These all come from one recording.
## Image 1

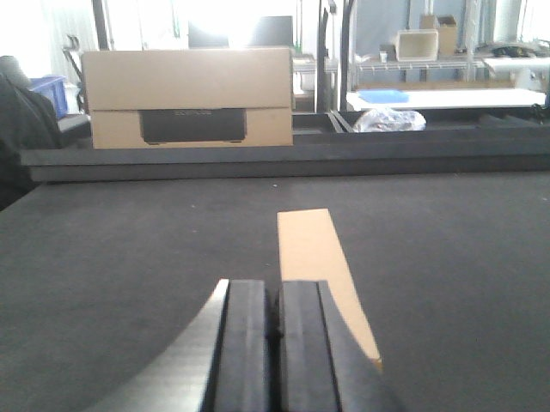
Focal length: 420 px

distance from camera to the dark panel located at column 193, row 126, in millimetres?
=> 1007 millimetres
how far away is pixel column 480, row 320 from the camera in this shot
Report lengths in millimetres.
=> 512 millimetres
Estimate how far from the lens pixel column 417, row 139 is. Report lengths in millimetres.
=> 1243 millimetres
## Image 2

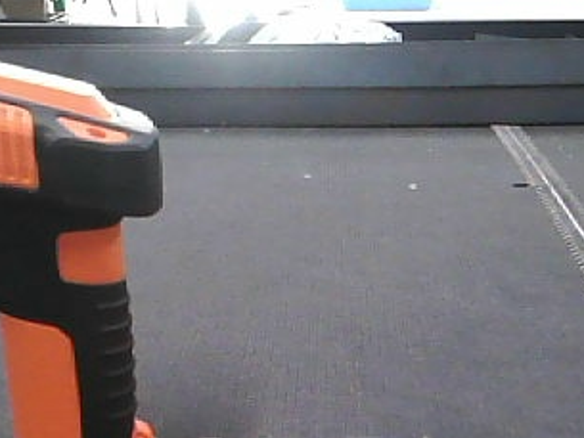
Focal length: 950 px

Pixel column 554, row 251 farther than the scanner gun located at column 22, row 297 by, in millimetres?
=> 308 millimetres
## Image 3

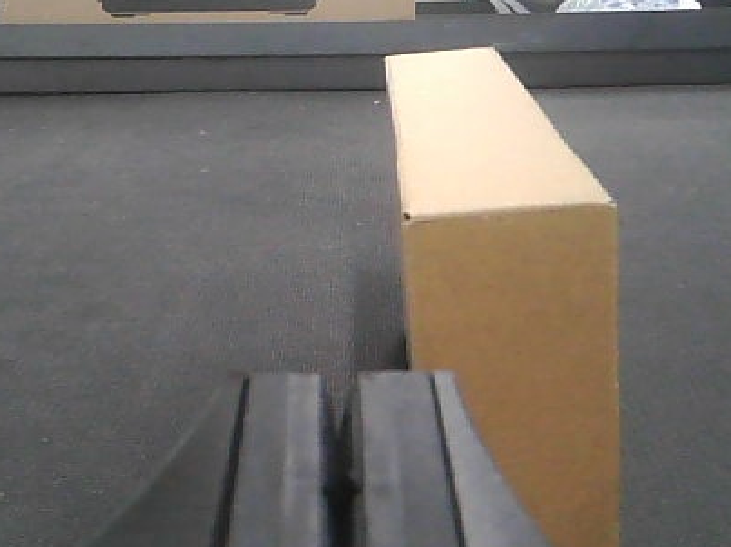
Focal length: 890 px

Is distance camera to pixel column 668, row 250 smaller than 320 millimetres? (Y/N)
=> N
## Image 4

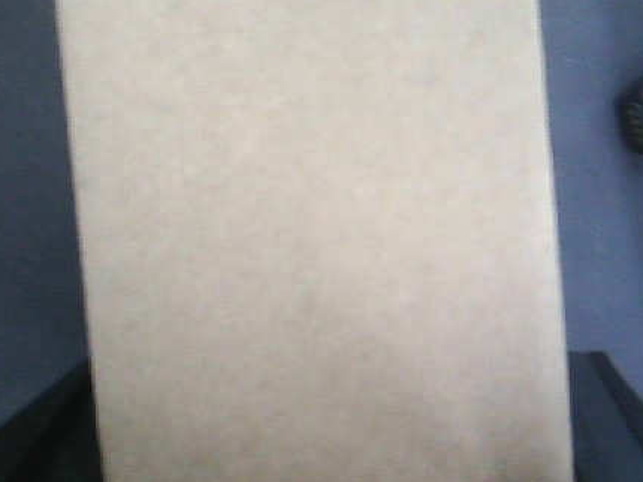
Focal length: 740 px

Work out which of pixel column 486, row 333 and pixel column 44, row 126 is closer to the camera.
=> pixel column 486, row 333
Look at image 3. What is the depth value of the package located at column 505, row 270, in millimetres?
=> 234 millimetres
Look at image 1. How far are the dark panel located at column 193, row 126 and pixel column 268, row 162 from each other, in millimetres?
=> 197 millimetres
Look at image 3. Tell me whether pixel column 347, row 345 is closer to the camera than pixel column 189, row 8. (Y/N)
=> Y
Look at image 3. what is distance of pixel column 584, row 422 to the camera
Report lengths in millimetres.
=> 254 millimetres
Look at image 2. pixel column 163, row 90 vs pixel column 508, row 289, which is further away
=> pixel column 163, row 90
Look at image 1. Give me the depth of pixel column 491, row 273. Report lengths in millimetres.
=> 608 millimetres
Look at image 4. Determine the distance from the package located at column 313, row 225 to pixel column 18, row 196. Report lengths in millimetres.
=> 221 millimetres
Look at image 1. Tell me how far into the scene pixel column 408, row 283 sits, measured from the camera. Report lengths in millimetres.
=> 590 millimetres
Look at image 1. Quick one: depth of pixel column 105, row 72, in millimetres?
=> 963 millimetres
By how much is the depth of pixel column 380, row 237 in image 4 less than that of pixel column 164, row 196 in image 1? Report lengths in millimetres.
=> 843 millimetres
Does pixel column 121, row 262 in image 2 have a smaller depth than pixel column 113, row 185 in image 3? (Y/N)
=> Y
